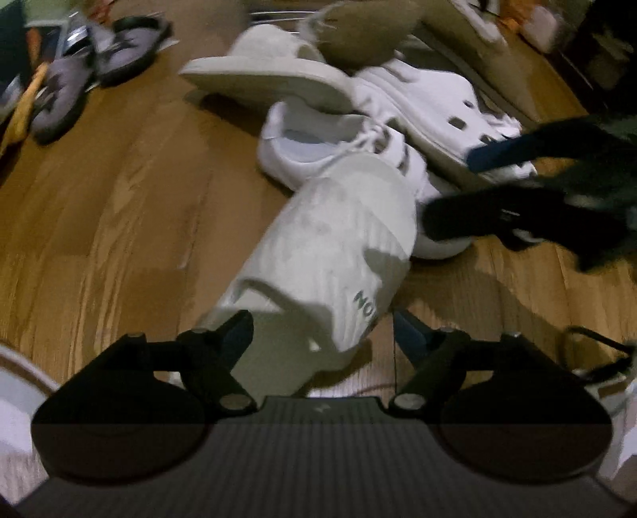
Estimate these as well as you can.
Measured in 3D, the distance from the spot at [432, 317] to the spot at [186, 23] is 75.1 centimetres.
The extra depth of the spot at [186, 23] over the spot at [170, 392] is 39.7 centimetres.
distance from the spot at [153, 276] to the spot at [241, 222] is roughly 10.1 centimetres
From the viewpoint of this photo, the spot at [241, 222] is 28.0 centimetres away.
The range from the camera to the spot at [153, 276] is 24.8 centimetres.
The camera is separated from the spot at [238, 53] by 26.6 centimetres.
